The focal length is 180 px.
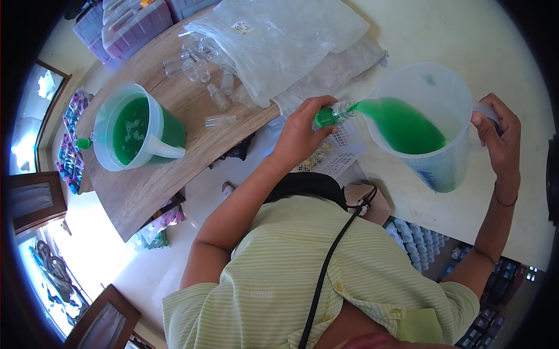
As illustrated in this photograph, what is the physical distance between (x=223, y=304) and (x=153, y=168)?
0.489 m

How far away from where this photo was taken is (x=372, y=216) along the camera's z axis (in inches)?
50.77

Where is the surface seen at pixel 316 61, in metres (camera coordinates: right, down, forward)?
(0.082, -0.315, 0.397)

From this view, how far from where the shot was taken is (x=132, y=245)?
2.536 ft

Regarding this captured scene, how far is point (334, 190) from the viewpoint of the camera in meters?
0.438

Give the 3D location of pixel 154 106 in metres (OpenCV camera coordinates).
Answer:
(-0.248, -0.138, 0.252)

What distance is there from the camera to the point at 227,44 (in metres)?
0.361

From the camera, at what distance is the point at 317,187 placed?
17.07 inches

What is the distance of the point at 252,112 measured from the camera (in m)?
0.511

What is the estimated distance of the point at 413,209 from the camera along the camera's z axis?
0.972m

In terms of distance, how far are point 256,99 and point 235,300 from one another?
17.23 inches

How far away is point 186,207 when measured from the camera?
1.142 m

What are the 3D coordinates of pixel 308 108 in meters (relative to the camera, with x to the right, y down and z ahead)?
(0.035, -0.111, 0.267)

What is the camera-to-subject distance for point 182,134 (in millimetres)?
446
